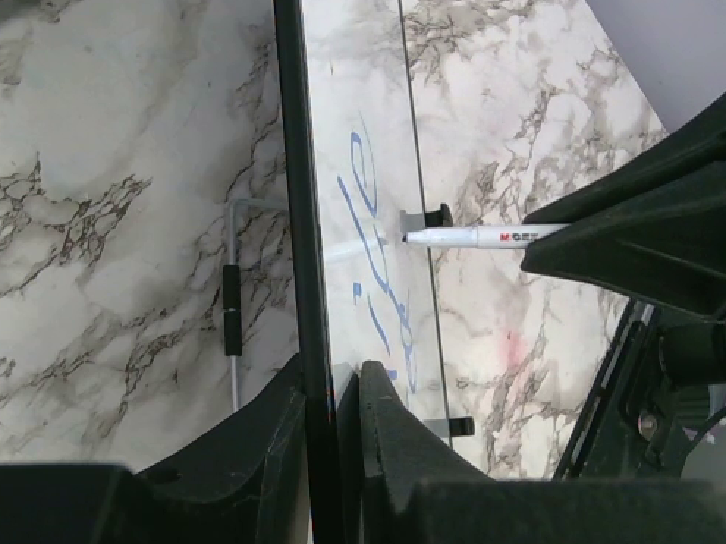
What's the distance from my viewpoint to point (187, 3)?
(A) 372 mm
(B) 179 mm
(A)
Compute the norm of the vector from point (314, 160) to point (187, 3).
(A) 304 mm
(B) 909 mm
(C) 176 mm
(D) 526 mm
(A)
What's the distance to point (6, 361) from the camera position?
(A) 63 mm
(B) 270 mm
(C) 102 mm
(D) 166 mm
(B)
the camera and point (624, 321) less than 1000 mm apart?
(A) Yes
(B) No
(A)
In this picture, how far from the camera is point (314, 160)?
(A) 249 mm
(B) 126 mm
(B)
